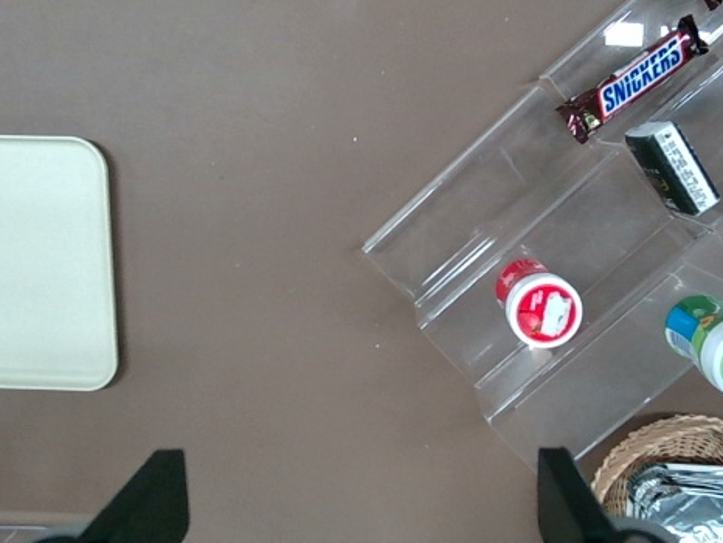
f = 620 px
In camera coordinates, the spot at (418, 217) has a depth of 598 millimetres.
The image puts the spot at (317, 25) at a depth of 571 millimetres.
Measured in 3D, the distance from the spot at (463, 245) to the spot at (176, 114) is 306 millimetres.
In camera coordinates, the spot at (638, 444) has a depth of 608 millimetres.
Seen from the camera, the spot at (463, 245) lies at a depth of 598 millimetres.
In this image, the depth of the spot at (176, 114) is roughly 605 millimetres.
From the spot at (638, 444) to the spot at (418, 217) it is 316 millimetres.
